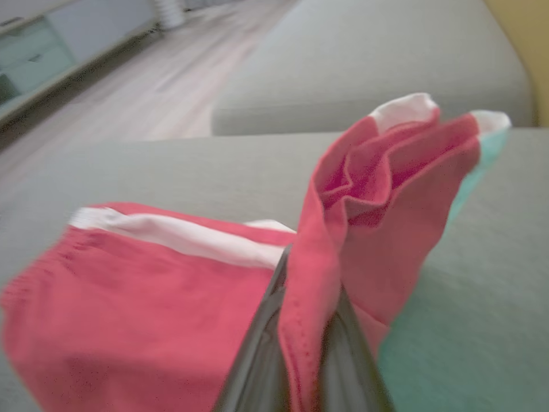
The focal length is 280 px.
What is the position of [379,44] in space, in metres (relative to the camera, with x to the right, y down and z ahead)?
(0.187, -0.286, 0.504)

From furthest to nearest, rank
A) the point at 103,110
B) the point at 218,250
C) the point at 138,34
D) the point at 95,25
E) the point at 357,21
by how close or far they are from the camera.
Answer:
the point at 138,34 > the point at 95,25 > the point at 103,110 > the point at 357,21 > the point at 218,250

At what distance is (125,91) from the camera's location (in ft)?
6.447

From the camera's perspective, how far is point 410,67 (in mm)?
439

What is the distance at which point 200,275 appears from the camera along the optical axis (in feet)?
0.577

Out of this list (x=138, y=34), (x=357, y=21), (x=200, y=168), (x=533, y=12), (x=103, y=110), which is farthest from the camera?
(x=138, y=34)

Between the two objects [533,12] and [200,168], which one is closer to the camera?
[200,168]

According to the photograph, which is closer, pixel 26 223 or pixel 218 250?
pixel 218 250

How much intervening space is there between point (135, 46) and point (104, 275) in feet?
11.010

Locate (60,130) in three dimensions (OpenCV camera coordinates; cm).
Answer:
(-123.8, -43.5, 176.6)

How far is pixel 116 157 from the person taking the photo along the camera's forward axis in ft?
1.392

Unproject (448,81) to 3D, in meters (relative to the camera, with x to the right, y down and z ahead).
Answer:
(0.257, -0.185, 0.407)

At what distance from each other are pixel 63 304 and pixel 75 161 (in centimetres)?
38.3

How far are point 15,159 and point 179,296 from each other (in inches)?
79.76

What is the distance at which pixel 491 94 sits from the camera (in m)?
0.388

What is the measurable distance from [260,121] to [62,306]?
0.431 metres

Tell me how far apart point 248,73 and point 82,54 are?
2.220 m

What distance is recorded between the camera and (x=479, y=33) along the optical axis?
0.483m

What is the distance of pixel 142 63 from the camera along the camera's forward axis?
2378 millimetres

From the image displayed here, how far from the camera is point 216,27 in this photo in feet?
8.782

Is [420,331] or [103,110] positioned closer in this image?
[420,331]

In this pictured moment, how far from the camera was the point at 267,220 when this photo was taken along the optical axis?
0.238m

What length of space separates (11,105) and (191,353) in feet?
7.780
